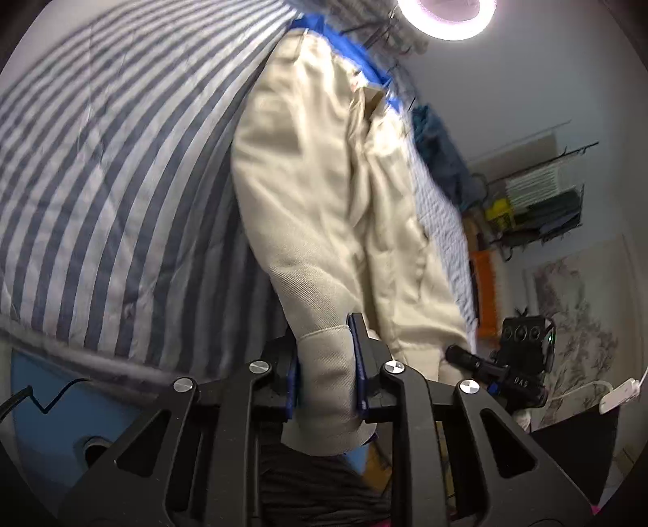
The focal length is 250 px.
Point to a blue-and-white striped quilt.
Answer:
(101, 182)

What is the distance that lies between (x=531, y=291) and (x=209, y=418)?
3.644 metres

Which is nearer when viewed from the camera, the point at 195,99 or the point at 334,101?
the point at 195,99

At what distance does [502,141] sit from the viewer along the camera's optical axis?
1651 mm

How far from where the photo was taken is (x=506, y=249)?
2.603 metres

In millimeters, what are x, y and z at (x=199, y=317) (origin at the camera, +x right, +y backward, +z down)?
(-83, -147, 40)

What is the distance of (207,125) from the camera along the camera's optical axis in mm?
177

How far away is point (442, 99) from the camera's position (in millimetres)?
1456

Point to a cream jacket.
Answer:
(324, 194)

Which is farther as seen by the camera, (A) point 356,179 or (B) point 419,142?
(B) point 419,142

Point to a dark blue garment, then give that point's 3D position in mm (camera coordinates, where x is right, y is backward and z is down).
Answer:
(441, 154), at (296, -550, -262)

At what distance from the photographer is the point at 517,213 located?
6.317ft

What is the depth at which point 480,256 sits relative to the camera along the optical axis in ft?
5.403

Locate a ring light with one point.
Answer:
(447, 18)

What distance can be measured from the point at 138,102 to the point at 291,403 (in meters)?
0.231

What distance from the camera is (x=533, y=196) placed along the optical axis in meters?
1.653

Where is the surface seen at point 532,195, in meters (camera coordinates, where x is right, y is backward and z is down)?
(1.896, -1.649, -0.563)

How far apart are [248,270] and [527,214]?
2739 millimetres

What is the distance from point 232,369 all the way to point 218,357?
0.044ft

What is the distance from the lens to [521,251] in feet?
8.654

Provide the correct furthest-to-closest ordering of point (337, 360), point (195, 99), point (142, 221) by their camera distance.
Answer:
point (195, 99)
point (142, 221)
point (337, 360)
